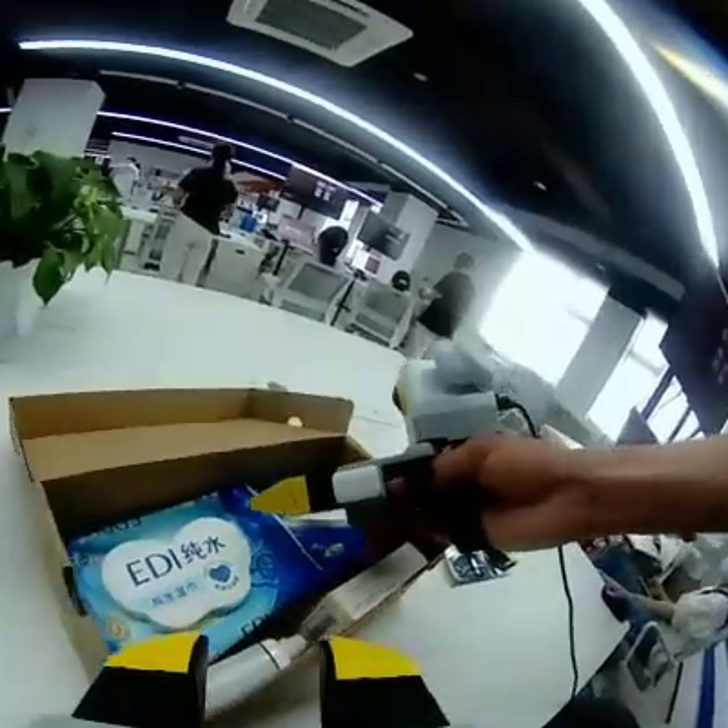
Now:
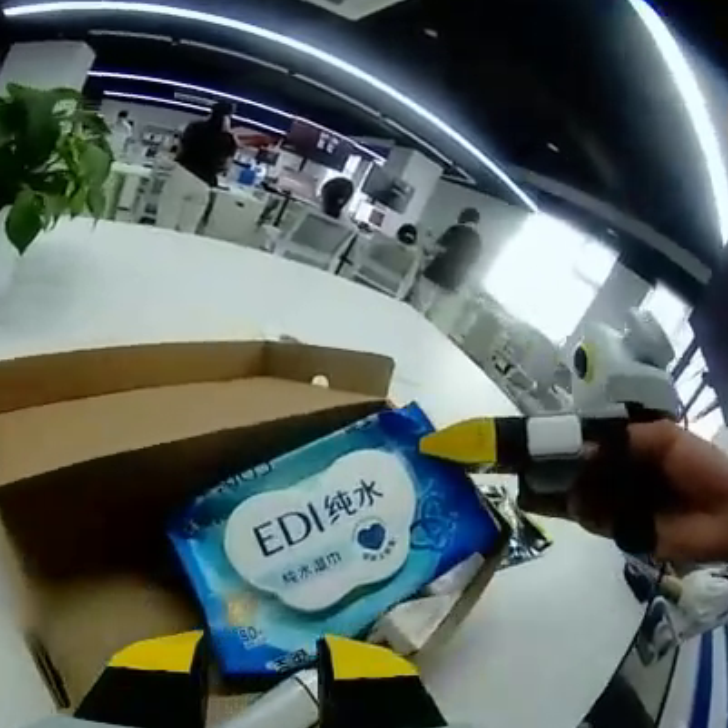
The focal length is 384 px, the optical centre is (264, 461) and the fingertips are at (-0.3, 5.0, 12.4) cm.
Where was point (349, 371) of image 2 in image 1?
[318, 413]
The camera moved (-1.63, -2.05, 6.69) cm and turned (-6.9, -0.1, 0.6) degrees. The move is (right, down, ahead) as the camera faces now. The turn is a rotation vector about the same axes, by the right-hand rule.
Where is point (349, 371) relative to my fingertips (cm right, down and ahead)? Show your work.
Same point in image 1: (318, 413)
Lens distortion: small
With the camera's turn undone = (318, 413) rotated by (6.9, 0.1, -0.6) degrees = (319, 364)
Shift in x = 319 − 349 = -30 px
Pixels from centre = 319 − 264 = 55 px
Depth = (focal length × move right − pixels from centre × move ahead) ÷ shift = (384 × (-1.63) − 55 × 6.69) ÷ (-30) = (-625.92 − 367.95) ÷ (-30) = -993.87 ÷ (-30) = 33.1 cm
Right of the camera ≈ 7.6 cm
Down from the camera ≈ -8.0 cm
Offset = (right, down, depth) − fingertips = (7.6, -8.0, 33.1) − (-0.3, 5.0, 12.4) = (7.9, -13.0, 20.7) cm
Between the fingers? no
